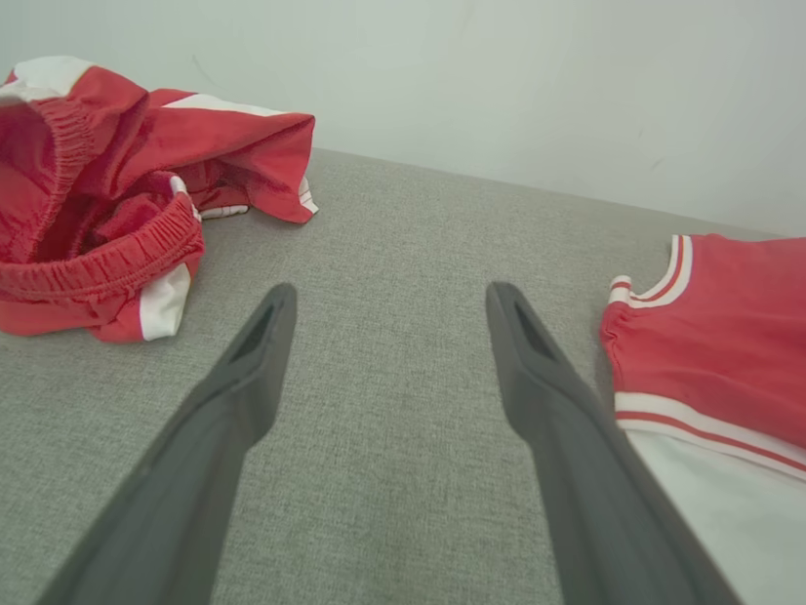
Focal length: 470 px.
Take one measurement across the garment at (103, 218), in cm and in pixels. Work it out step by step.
Real size: about 12.0 cm
Endpoints: (77, 327), (136, 85)
Size in pixels = sqrt((136 - 77)^2 + (327 - 85)^2) = 249 px
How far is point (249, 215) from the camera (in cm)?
31.4
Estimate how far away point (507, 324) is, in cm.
9.1
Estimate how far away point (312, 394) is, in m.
0.20
